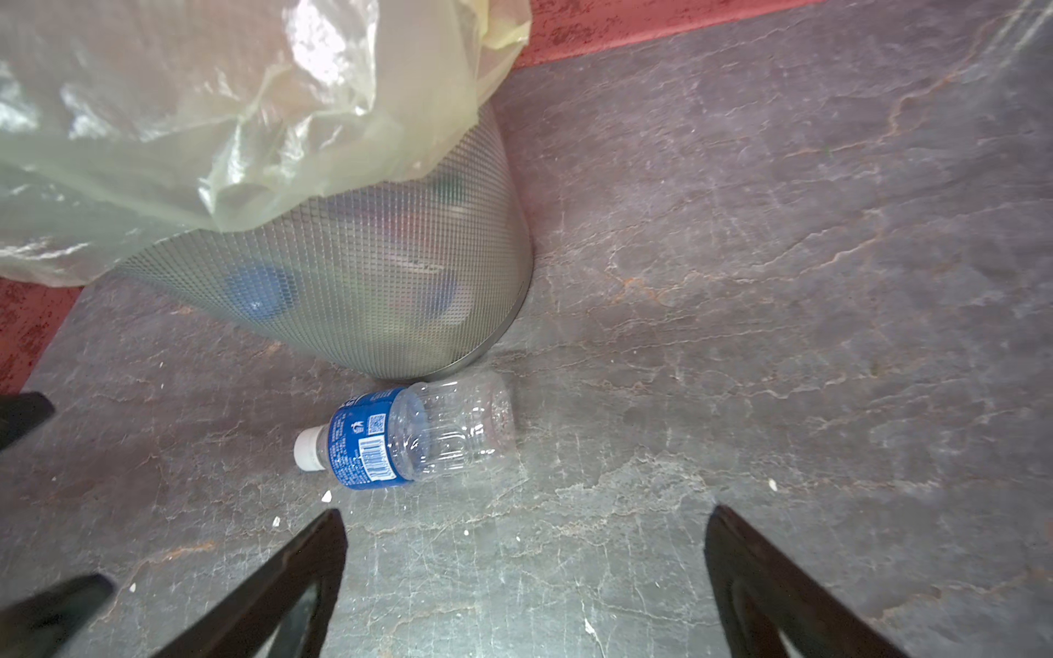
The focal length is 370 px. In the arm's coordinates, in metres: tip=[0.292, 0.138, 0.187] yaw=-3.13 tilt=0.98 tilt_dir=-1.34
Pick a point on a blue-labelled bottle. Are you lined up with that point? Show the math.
Blue-labelled bottle: pixel (425, 430)
Going straight down, the gripper lands at: (596, 526)
Error right in the image ≈ -0.095 m
Error up in the image ≈ 0.052 m
Image right, in the arm's axes = (cos(yaw), sin(yaw)) = (cos(-3.13), sin(-3.13)) = (-1.000, -0.012)
Image up, in the arm's axes = (-sin(yaw), cos(yaw)) = (0.012, -1.000)
Move = error right × image right + error up × image up = -0.095 × (-1.000, -0.012) + 0.052 × (0.012, -1.000) = (0.096, -0.051) m
Target = tip + move = (0.292, 0.138) + (0.096, -0.051) = (0.388, 0.087) m
Length of the move = √(0.096² + (-0.051)²) = 0.109 m
Lined up (within 0.02 m)? 0.109 ≥ 0.02, so no
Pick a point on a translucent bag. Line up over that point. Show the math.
Translucent bag: pixel (188, 115)
Going straight down, the gripper lands at: (596, 526)
Error right in the image ≈ -0.057 m
Error up in the image ≈ 0.081 m
Image right, in the arm's axes = (cos(yaw), sin(yaw)) = (cos(-3.13), sin(-3.13)) = (-1.000, -0.012)
Image up, in the arm's axes = (-sin(yaw), cos(yaw)) = (0.012, -1.000)
Move = error right × image right + error up × image up = -0.057 × (-1.000, -0.012) + 0.081 × (0.012, -1.000) = (0.058, -0.080) m
Target = tip + move = (0.292, 0.138) + (0.058, -0.080) = (0.350, 0.058) m
Length of the move = √(0.058² + (-0.080)²) = 0.099 m
Already lined up (within 0.02 m)? 0.099 ≥ 0.02, so no
